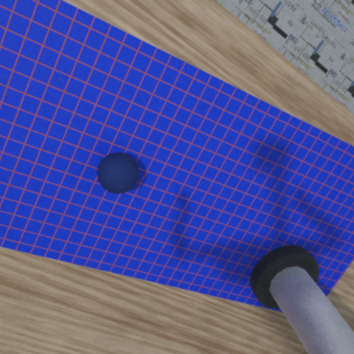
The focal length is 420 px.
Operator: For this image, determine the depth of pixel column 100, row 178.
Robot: 15.2 inches
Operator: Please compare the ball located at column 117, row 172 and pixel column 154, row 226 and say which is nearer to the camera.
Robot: the ball located at column 117, row 172
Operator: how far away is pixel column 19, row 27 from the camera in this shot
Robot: 13.4 inches
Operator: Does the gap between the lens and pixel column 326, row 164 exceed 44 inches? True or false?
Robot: false
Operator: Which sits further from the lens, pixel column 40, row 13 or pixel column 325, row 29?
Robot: pixel column 325, row 29
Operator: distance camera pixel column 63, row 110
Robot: 14.9 inches
